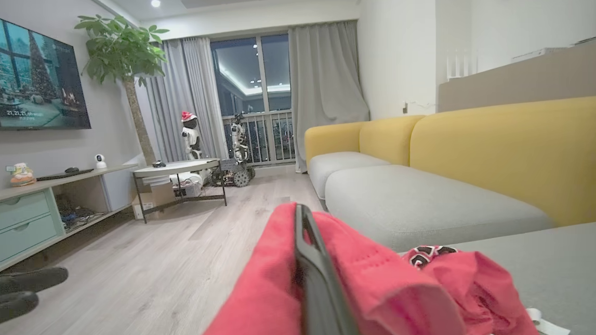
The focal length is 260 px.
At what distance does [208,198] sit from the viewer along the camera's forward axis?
100.94 inches

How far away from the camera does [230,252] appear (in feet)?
4.915

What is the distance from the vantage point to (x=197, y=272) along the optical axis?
130.5 cm

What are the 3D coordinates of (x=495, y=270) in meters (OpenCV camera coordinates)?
(0.252, 0.132, 0.328)

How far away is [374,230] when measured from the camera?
856 millimetres

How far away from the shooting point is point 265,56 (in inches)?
153.76

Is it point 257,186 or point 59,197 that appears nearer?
point 59,197

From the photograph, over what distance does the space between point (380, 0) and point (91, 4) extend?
3029 millimetres

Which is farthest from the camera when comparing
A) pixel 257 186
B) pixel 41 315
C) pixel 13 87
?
pixel 257 186

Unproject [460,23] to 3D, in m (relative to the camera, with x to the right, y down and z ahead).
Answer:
(1.194, -1.056, 1.912)

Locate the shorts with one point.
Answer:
(375,276)

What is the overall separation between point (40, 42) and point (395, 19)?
3016 millimetres

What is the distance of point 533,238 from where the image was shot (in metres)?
0.581

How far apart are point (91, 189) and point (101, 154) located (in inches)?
23.20

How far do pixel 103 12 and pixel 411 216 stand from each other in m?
3.568

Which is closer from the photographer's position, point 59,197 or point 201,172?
point 59,197

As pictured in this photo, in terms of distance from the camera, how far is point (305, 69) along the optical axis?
3667 millimetres

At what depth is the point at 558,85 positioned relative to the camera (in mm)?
1059
